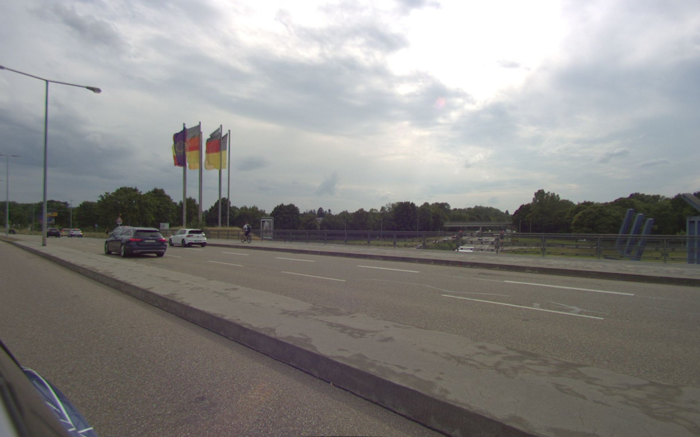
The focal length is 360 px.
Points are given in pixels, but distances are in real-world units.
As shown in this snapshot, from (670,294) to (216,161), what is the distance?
6708 centimetres

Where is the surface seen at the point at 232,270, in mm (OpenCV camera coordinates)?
(-3920, 1827, 12737)

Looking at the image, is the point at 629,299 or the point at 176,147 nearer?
the point at 629,299

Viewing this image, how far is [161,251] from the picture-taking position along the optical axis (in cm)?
1613

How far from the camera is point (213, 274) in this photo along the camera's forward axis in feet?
37.9

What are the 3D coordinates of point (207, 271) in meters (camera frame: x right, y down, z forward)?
(-4.61, 1.77, 12.23)

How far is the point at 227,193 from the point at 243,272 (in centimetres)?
6161

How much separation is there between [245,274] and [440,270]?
7154 millimetres

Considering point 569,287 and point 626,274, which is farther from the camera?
point 626,274

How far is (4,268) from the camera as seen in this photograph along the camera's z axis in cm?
1317

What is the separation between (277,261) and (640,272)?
13.8m

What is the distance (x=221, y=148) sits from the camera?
229 feet

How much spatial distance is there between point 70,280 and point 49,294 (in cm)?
197

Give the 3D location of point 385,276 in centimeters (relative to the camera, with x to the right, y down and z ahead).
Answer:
(130, 185, 1163)

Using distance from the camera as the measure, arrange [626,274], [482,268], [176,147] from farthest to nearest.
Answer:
[176,147] > [482,268] > [626,274]

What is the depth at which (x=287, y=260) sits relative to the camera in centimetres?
1784

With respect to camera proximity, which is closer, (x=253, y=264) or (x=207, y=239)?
(x=253, y=264)

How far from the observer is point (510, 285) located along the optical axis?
32.9 ft

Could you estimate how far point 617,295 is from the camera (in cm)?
840

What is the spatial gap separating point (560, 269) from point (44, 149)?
28281 millimetres

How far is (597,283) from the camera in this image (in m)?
10.7

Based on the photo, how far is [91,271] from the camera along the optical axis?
10.1 meters

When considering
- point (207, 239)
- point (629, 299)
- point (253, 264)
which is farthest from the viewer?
point (207, 239)
